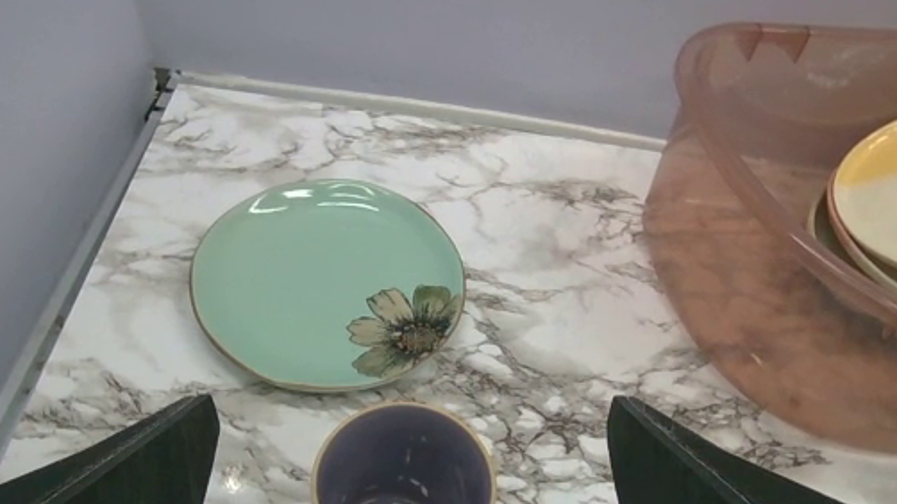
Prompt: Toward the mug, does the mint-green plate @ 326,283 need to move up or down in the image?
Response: Down

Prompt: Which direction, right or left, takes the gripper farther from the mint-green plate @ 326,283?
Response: Right

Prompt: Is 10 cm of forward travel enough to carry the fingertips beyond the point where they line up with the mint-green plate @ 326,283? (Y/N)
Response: N

